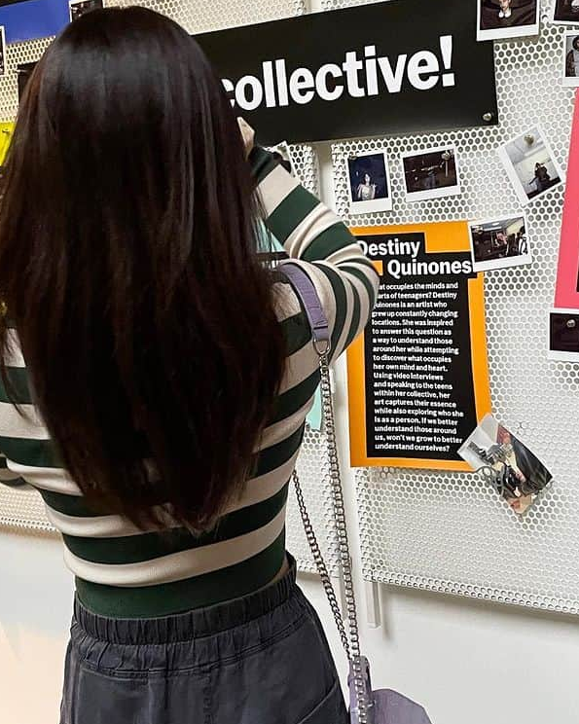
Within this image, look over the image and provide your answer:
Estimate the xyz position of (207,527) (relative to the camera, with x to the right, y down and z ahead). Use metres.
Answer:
(-0.08, 0.16, 1.05)

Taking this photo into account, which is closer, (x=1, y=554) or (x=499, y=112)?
(x=499, y=112)

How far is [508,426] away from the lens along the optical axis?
5.71 feet

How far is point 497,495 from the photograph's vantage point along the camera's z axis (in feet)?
5.81

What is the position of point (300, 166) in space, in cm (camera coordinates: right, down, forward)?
(2, -35, 189)

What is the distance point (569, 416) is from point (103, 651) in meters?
0.85

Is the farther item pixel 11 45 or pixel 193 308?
pixel 11 45

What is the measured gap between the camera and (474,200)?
172cm

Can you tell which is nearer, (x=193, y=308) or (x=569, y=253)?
(x=193, y=308)

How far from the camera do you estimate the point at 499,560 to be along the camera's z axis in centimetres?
179

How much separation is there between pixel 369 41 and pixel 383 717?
1.06 meters

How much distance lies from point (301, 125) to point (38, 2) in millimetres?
738

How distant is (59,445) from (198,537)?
0.61ft

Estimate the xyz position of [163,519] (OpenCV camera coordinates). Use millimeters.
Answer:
(-118, 147, 1033)

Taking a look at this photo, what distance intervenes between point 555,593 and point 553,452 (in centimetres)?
23

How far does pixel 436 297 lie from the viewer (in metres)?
1.77

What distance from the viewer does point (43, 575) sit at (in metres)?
2.59

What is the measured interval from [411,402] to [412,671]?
1.72ft

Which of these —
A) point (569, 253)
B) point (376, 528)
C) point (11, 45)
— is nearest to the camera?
point (569, 253)

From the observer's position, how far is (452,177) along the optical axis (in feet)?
5.65

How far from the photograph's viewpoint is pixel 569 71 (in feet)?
5.09

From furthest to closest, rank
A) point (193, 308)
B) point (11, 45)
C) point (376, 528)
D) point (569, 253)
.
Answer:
point (11, 45) > point (376, 528) > point (569, 253) > point (193, 308)

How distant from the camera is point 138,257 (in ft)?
3.07
